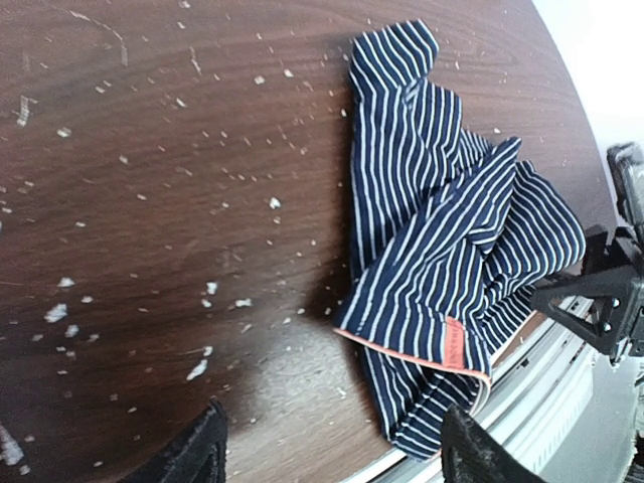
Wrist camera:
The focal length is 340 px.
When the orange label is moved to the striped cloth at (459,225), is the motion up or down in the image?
Up.
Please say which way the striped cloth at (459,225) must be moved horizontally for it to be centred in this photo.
Left.
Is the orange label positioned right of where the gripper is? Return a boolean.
True
